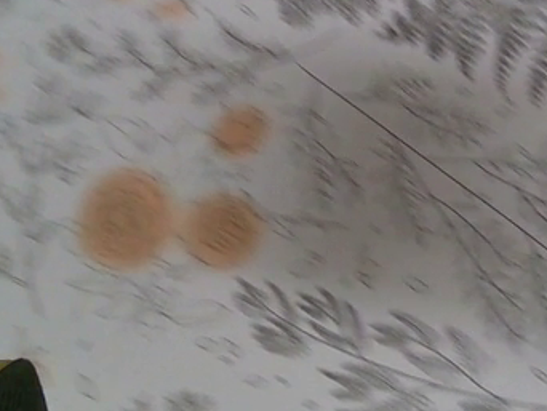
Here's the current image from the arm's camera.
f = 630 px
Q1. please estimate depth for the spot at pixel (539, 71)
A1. About 21.3 centimeters from the camera.

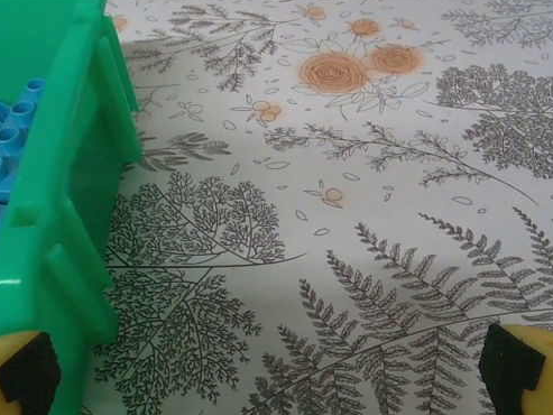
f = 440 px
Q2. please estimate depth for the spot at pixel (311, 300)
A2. About 17.4 centimeters from the camera.

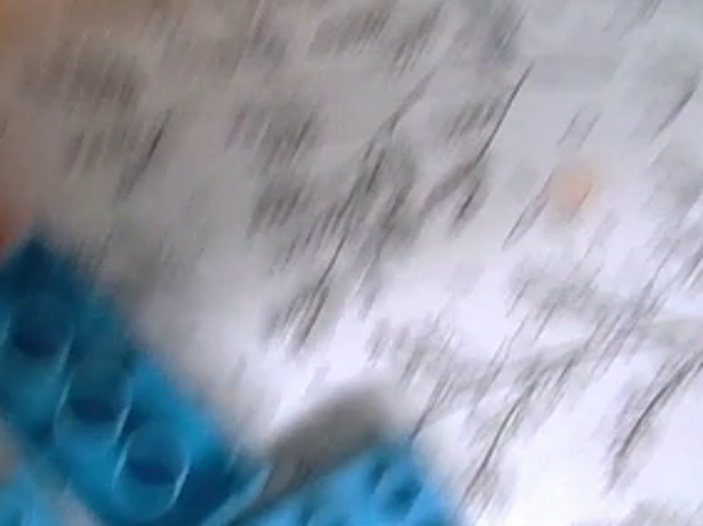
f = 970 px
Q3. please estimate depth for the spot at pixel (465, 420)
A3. About 20.8 centimeters from the camera.

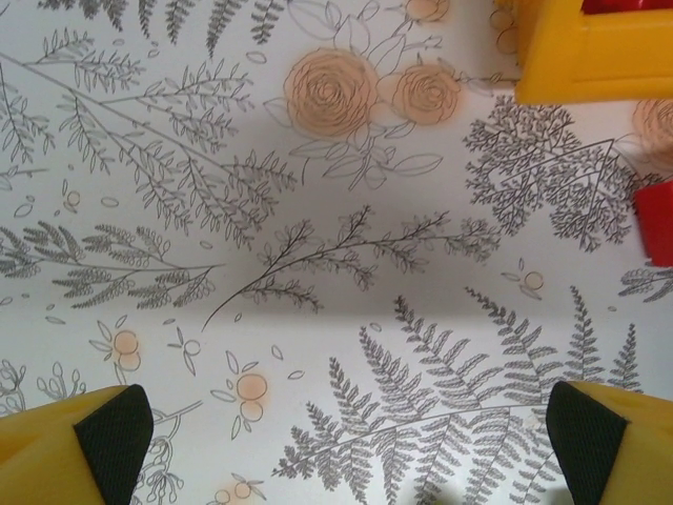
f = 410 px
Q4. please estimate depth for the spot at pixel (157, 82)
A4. About 18.0 centimeters from the camera.

